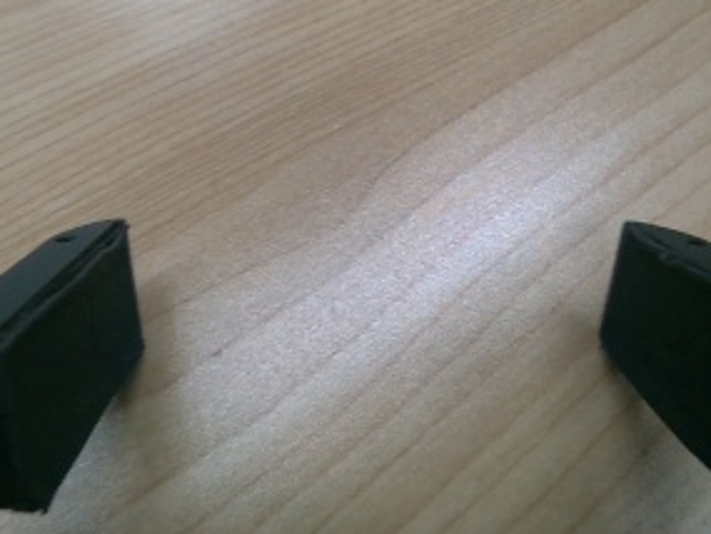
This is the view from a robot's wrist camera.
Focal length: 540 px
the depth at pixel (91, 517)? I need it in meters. 0.085
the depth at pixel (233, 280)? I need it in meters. 0.102
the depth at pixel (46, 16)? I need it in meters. 0.126
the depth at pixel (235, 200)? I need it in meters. 0.109
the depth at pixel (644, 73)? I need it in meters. 0.127
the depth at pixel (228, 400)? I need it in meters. 0.093
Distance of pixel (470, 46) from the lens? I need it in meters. 0.128
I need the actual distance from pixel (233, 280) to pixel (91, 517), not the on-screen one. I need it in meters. 0.045
